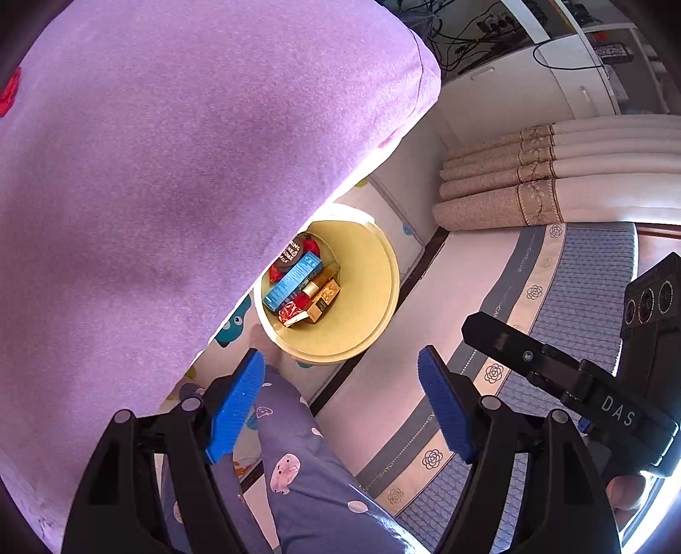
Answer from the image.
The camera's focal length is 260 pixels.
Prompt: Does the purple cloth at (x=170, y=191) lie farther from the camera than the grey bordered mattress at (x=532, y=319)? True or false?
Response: false

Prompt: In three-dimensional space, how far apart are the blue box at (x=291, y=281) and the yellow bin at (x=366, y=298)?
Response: 19.1 cm

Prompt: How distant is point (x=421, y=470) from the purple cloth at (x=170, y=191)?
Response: 52.7 cm

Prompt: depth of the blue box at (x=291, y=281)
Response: 64.3 cm

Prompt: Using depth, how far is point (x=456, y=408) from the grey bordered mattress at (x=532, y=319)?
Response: 48.6 cm

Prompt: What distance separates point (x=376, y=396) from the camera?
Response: 62.0 cm

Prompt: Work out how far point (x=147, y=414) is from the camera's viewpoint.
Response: 15.0 cm

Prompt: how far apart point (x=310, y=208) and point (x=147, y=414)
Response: 21.5 cm

